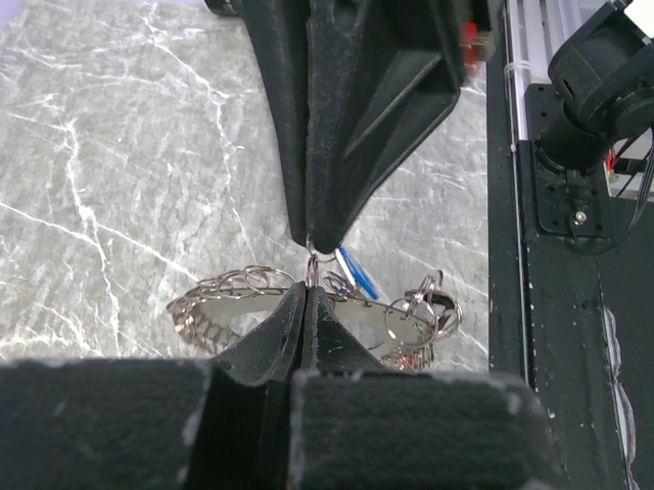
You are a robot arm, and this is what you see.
The 3D distance between the surface at 233,206 and the surface at 625,52 comes to 36 cm.
The Euclidean distance from the surface at 290,153 to the surface at 102,126 measures 47 cm.
The surface at 421,211 has a depth from the camera of 41 cm.
From the camera's viewpoint, the closer of the surface at 102,126 and the surface at 233,206 is the surface at 233,206.
From where the picture was taken, the surface at 290,153 is about 13 cm away.
